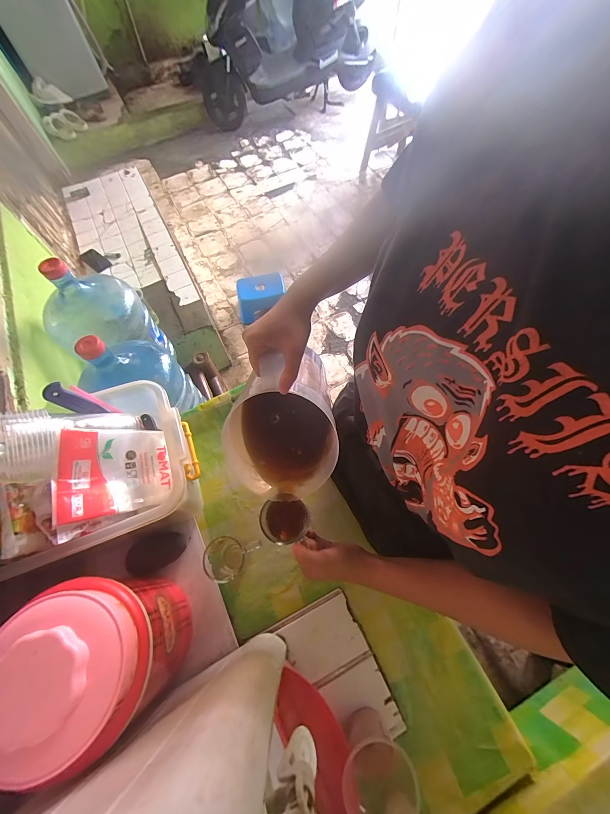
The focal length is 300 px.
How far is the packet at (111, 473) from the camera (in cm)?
45.9
